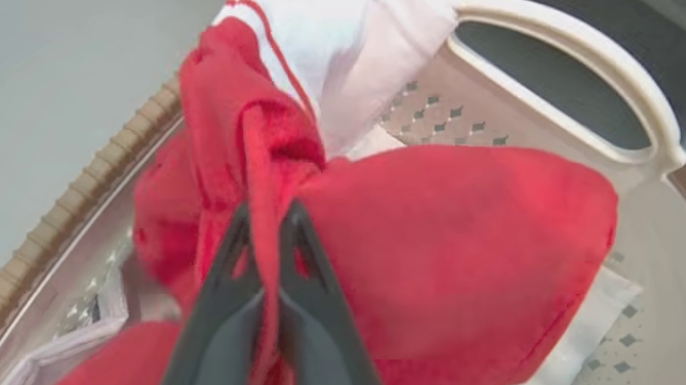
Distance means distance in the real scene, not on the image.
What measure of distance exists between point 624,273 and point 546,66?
0.195m

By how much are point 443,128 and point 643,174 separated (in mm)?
81

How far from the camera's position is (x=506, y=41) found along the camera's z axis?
1.291 feet

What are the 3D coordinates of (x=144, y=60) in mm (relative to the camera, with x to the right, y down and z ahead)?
(-122, -82, 298)

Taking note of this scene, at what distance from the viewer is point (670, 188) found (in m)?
0.214

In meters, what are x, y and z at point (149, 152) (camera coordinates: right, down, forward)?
(-0.065, -0.014, 0.164)

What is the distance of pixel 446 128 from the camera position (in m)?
0.248

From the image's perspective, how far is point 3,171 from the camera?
0.252 meters

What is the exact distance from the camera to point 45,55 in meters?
0.278

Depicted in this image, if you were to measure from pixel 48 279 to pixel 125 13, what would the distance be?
21.5 cm

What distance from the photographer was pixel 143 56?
29.9 centimetres

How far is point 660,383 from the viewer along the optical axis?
0.707 ft

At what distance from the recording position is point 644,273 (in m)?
0.239

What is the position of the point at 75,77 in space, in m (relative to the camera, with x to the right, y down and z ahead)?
(-0.159, -0.070, 0.281)

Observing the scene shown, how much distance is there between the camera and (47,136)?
266mm

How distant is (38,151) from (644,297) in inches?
12.17
